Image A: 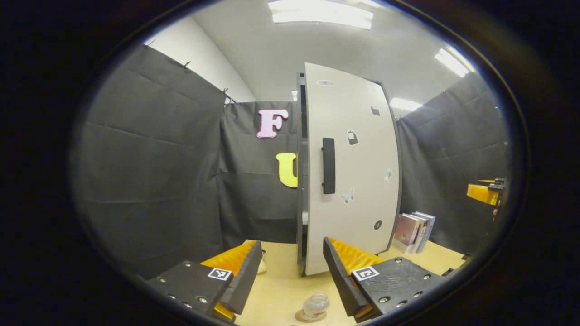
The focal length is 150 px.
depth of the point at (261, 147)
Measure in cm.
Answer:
The point at (261, 147) appears at a camera distance of 118.0 centimetres.
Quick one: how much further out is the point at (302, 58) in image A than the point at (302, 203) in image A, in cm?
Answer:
The distance from the camera to the point at (302, 58) in image A exceeds that to the point at (302, 203) in image A by 126.4 centimetres.
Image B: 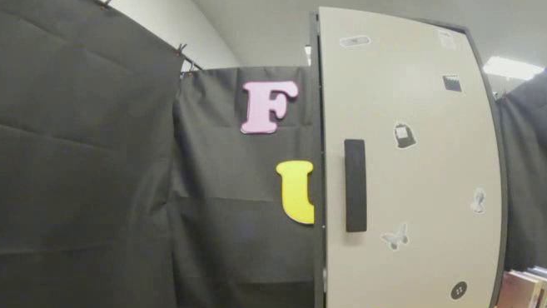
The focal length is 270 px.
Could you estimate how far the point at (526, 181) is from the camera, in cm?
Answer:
Judging by eye, the point at (526, 181) is 90.8 centimetres from the camera.
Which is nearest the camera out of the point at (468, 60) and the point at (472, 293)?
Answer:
Between the point at (468, 60) and the point at (472, 293), the one more in the foreground is the point at (472, 293).
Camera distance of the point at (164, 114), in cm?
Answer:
The point at (164, 114) appears at a camera distance of 118.2 centimetres.
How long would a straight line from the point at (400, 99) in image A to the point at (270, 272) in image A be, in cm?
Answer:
Between the point at (400, 99) in image A and the point at (270, 272) in image A, the distance is 372.7 centimetres.
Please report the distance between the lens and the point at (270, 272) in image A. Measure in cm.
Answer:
Judging by eye, the point at (270, 272) in image A is 47.8 centimetres from the camera.
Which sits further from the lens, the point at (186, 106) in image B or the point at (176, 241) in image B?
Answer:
Seen from the camera, of the point at (176, 241) in image B and the point at (186, 106) in image B the further one is the point at (186, 106) in image B.
